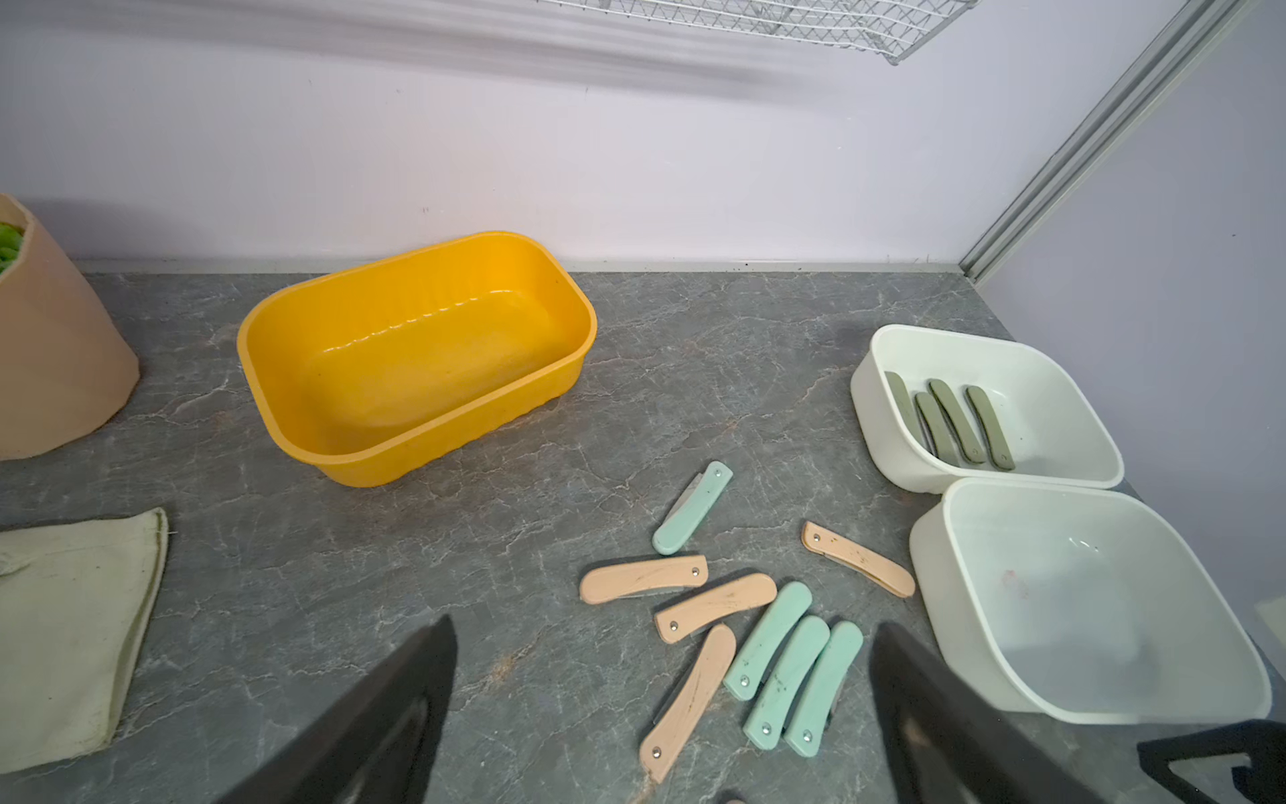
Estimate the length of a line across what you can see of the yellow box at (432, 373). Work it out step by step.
Physical size ≈ 16.9 cm
Edges: (377, 262), (466, 441)
Size in pixels = √((466 − 377)² + (441 − 262)²) = 200 px
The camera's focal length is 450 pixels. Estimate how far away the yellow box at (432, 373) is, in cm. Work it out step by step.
Distance = focal length × physical size / size in pixels = 450 × 16.9 / 200 = 38.0 cm
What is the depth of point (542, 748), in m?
0.282
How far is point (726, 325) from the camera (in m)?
0.523
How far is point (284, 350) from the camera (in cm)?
35.6
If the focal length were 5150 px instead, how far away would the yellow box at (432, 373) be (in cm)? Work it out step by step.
Distance = focal length × physical size / size in pixels = 5150 × 16.9 / 200 = 435.2 cm
